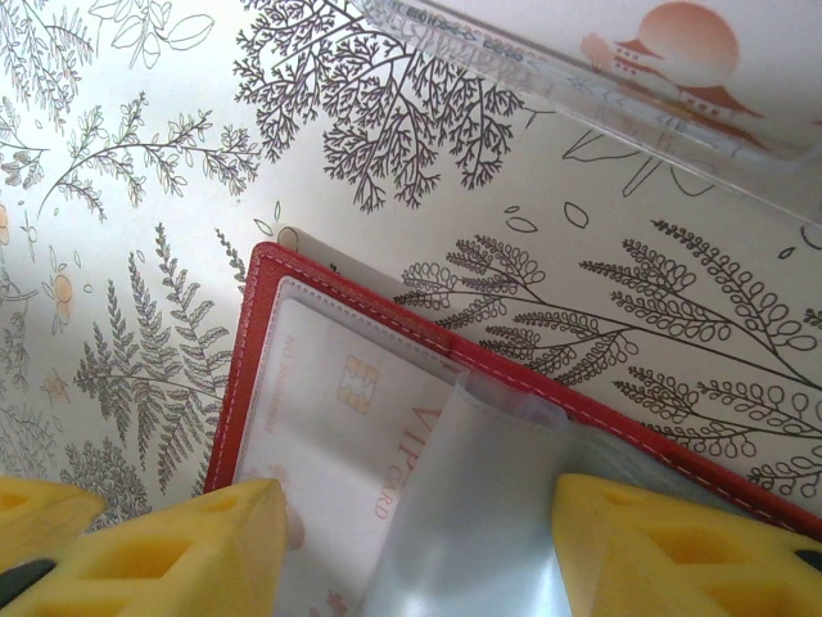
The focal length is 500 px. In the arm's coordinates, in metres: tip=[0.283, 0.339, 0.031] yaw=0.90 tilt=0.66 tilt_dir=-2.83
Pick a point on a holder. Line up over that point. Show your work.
Holder: at (256, 309)
Where the gripper would land: (436, 488)
Gap right in the picture: about -0.059 m
Gap up in the picture: about 0.032 m
Picture right, in the arm's axes = (cos(yaw), sin(yaw)) = (cos(0.90), sin(0.90)) = (0.622, 0.783)
Picture up, in the arm's axes = (-sin(yaw), cos(yaw)) = (-0.783, 0.622)
Move = gap right * picture right + gap up * picture up = -0.059 * (0.622, 0.783) + 0.032 * (-0.783, 0.622) = (-0.062, -0.026) m
Target = tip + move = (0.283, 0.339) + (-0.062, -0.026) = (0.221, 0.313) m
Length of the move = sqrt((-0.062)^2 + (-0.026)^2) = 0.067 m
Lined up before the move (within 0.02 m)? 0.067 >= 0.02, so no
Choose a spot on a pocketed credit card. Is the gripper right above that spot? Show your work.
Pocketed credit card: at (347, 424)
Where the gripper would land: (436, 488)
Gap right in the picture: about -0.028 m
Gap up in the picture: about 0.007 m
Picture right, in the arm's axes = (cos(yaw), sin(yaw)) = (cos(0.90), sin(0.90)) = (0.622, 0.783)
Picture up, in the arm's axes = (-sin(yaw), cos(yaw)) = (-0.783, 0.622)
Move = gap right * picture right + gap up * picture up = -0.028 * (0.622, 0.783) + 0.007 * (-0.783, 0.622) = (-0.023, -0.018) m
Target = tip + move = (0.283, 0.339) + (-0.023, -0.018) = (0.260, 0.321) m
Length of the move = sqrt((-0.023)^2 + (-0.018)^2) = 0.029 m
Lined up (within 0.02 m)? 0.029 >= 0.02, so no
